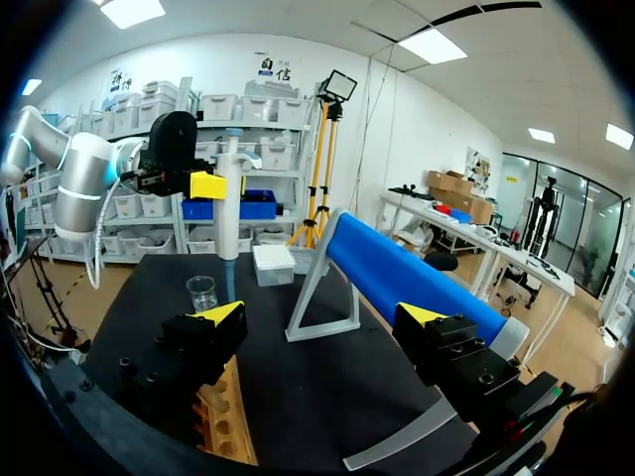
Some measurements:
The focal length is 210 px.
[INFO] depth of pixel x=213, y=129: 5.6 feet
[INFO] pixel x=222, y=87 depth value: 5.4 feet
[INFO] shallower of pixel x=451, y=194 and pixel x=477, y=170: pixel x=451, y=194
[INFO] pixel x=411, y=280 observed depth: 0.6 feet
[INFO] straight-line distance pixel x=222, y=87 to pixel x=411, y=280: 8.1 feet
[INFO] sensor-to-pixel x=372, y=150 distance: 8.3 feet
